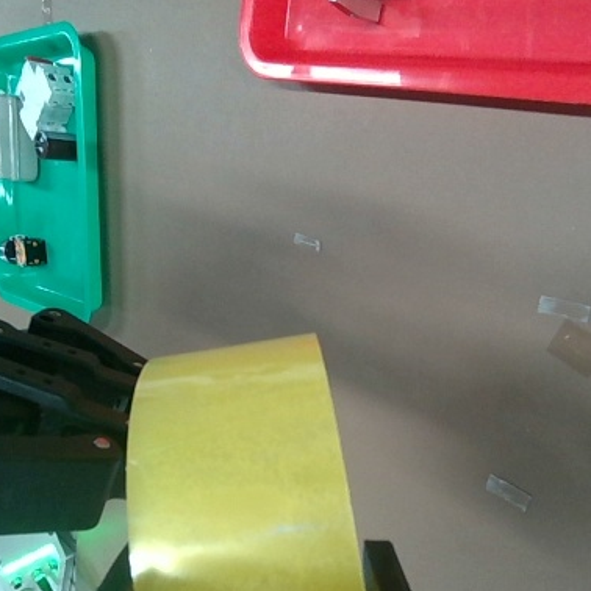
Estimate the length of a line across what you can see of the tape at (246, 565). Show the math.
Real size ≈ 5.7 cm
Opposite edges: (129, 550), (352, 516)
Size in the image = √((352 - 129)² + (550 - 516)²) = 226 px
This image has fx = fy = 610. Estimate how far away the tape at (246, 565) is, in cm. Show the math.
Distance from the camera = focal length · real size / size in the image = 610 · 5.7 / 226 = 15.4 cm
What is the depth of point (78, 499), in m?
0.216
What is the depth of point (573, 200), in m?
0.354
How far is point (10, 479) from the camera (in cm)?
20.2
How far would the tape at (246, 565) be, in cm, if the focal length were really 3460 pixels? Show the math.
Distance from the camera = focal length · real size / size in the image = 3460 · 5.7 / 226 = 87.3 cm
